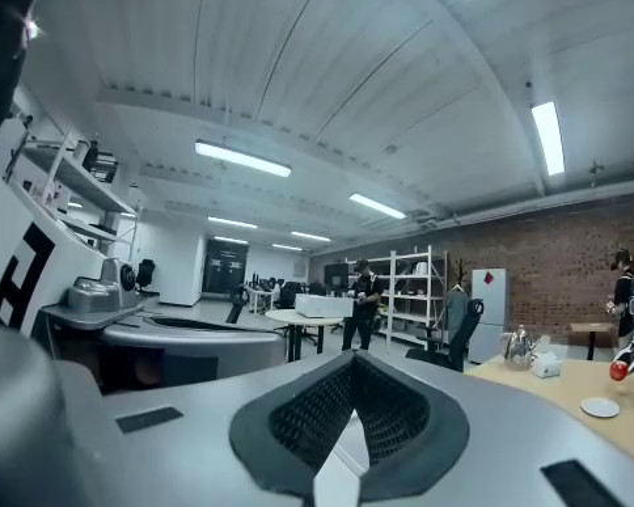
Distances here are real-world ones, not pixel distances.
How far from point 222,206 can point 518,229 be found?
629.4cm

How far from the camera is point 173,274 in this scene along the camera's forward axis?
5.64 m

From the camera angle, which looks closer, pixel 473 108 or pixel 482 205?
pixel 473 108

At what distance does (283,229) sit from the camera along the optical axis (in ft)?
18.30

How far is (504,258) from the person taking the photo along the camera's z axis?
240.5 centimetres

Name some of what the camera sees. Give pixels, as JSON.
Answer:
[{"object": "dish", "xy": [600, 409]}]

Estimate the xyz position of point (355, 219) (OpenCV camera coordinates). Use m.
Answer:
(0.928, -0.841, 4.750)

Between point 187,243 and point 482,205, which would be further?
point 187,243

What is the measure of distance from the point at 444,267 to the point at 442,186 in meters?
1.60

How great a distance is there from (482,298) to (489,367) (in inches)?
85.00

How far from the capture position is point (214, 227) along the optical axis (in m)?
5.93

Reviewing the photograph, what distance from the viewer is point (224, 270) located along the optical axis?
6133mm

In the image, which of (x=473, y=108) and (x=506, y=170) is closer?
(x=473, y=108)

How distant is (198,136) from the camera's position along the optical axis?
232.8cm

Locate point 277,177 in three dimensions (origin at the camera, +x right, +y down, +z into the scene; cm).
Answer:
(-70.2, -128.0, 330.6)

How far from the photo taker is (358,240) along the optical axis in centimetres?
583.3

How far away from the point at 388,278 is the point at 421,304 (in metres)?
1.04

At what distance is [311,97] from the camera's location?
163.2 centimetres
